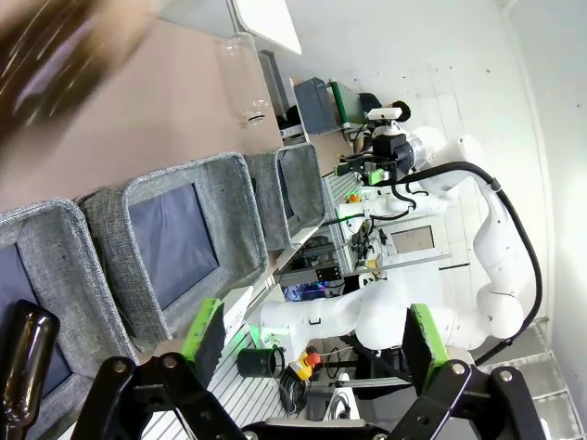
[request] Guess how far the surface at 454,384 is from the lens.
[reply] The camera is 8.7 centimeters from the surface at 454,384.
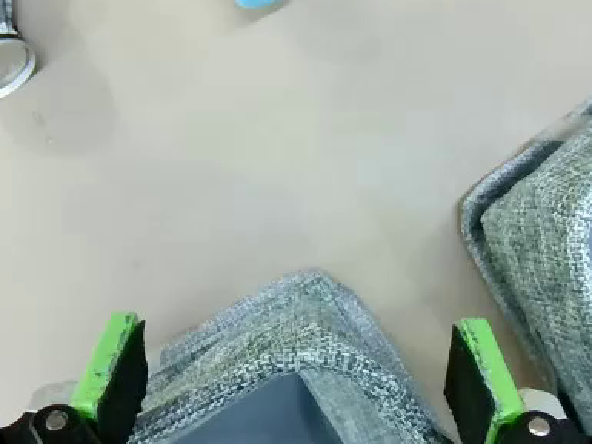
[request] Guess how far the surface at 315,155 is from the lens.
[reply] The camera is 24.8 centimeters from the surface at 315,155.
